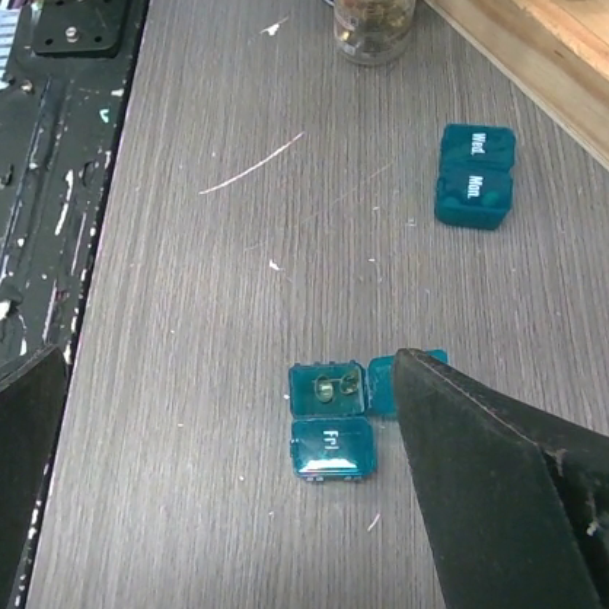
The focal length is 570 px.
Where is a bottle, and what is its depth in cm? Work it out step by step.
Pixel: (376, 2)
Edges: (334, 0), (415, 0)
Size in pixels = 415 - 334 = 81 px
True size ~ 5.0 cm
Depth = focal length * true size / size in pixels = 570 * 5.0 / 81 = 35.2 cm
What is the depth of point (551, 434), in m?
0.086
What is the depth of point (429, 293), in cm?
32.3
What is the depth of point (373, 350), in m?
0.317
